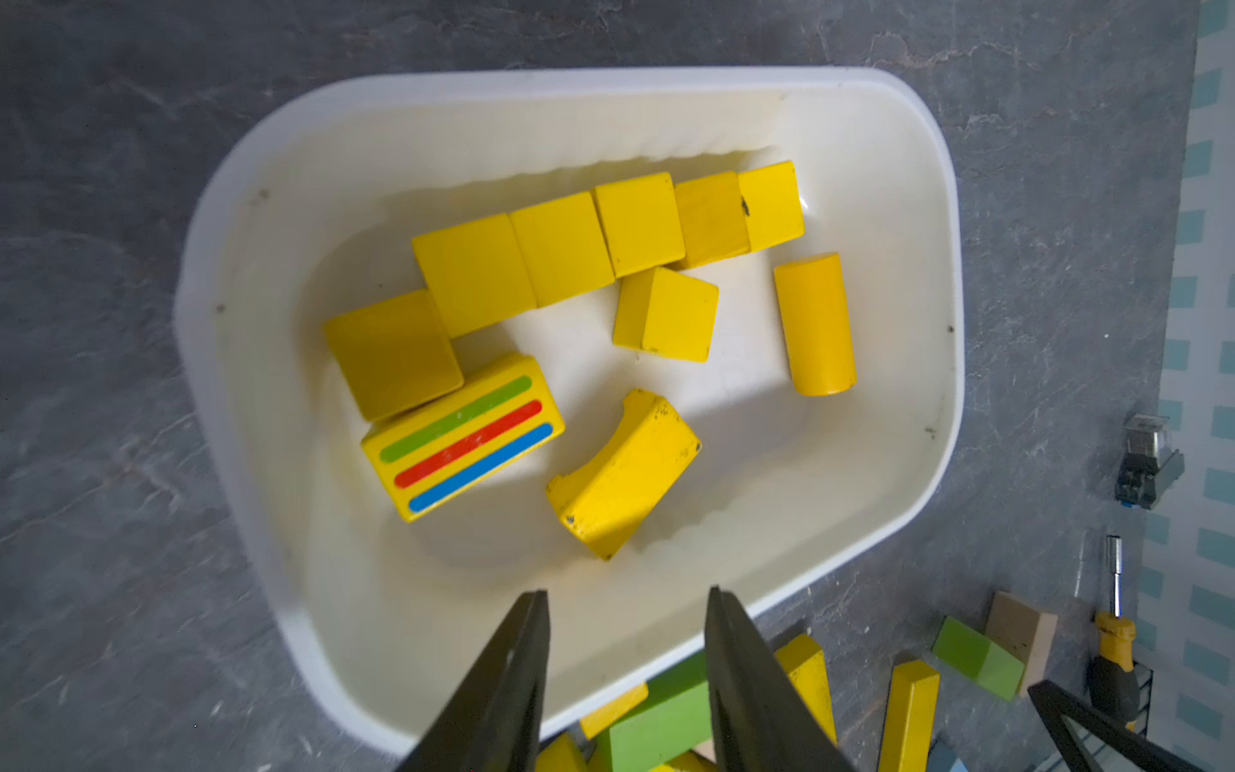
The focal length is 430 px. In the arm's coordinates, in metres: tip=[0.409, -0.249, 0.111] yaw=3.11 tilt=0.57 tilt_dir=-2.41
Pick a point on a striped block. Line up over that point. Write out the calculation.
Striped block: at (444, 446)
Going straight down, the gripper lands at: (528, 486)
Error right in the image ≈ -0.033 m
Error up in the image ≈ 0.026 m
Image right, in the arm's axes = (cos(yaw), sin(yaw)) = (cos(3.11), sin(3.11)) = (-1.000, 0.032)
Image up, in the arm's axes = (-sin(yaw), cos(yaw)) = (-0.032, -1.000)
Move = error right · image right + error up · image up = -0.033 · (-1.000, 0.032) + 0.026 · (-0.032, -1.000) = (0.032, -0.027) m
New position = tip + move = (0.409, -0.249) + (0.032, -0.027) = (0.441, -0.276) m
Length of the move = √(0.032² + (-0.027)²) = 0.042 m
Lined up before moving (within 0.02 m)? 0.042 ≥ 0.02, so no
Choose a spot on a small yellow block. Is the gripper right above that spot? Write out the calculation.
Small yellow block: at (602, 500)
Going straight down, the gripper lands at: (528, 486)
Error right in the image ≈ 0.021 m
Error up in the image ≈ 0.001 m
Image right, in the arm's axes = (cos(yaw), sin(yaw)) = (cos(3.11), sin(3.11)) = (-1.000, 0.032)
Image up, in the arm's axes = (-sin(yaw), cos(yaw)) = (-0.032, -1.000)
Move = error right · image right + error up · image up = 0.021 · (-1.000, 0.032) + 0.001 · (-0.032, -1.000) = (-0.021, 0.000) m
New position = tip + move = (0.409, -0.249) + (-0.021, 0.000) = (0.388, -0.249) m
Length of the move = √((-0.021)² + 0.000²) = 0.021 m
Lined up (within 0.02 m)? 0.021 ≥ 0.02, so no
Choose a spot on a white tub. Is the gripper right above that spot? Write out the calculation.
White tub: at (383, 159)
Going straight down, the gripper lands at: (528, 486)
Error right in the image ≈ -0.045 m
Error up in the image ≈ 0.102 m
Image right, in the arm's axes = (cos(yaw), sin(yaw)) = (cos(3.11), sin(3.11)) = (-1.000, 0.032)
Image up, in the arm's axes = (-sin(yaw), cos(yaw)) = (-0.032, -1.000)
Move = error right · image right + error up · image up = -0.045 · (-1.000, 0.032) + 0.102 · (-0.032, -1.000) = (0.042, -0.103) m
New position = tip + move = (0.409, -0.249) + (0.042, -0.103) = (0.451, -0.352) m
Length of the move = √(0.042² + (-0.103)²) = 0.111 m
Lined up (within 0.02 m)? 0.111 ≥ 0.02, so no
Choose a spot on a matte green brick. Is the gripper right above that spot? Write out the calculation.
Matte green brick: at (967, 650)
Going straight down, the gripper lands at: (528, 486)
Error right in the image ≈ 0.295 m
Error up in the image ≈ -0.146 m
Image right, in the arm's axes = (cos(yaw), sin(yaw)) = (cos(3.11), sin(3.11)) = (-1.000, 0.032)
Image up, in the arm's axes = (-sin(yaw), cos(yaw)) = (-0.032, -1.000)
Move = error right · image right + error up · image up = 0.295 · (-1.000, 0.032) + (-0.146) · (-0.032, -1.000) = (-0.290, 0.155) m
New position = tip + move = (0.409, -0.249) + (-0.290, 0.155) = (0.119, -0.094) m
Length of the move = √((-0.290)² + 0.155²) = 0.329 m
Lined up (within 0.02 m)? 0.329 ≥ 0.02, so no
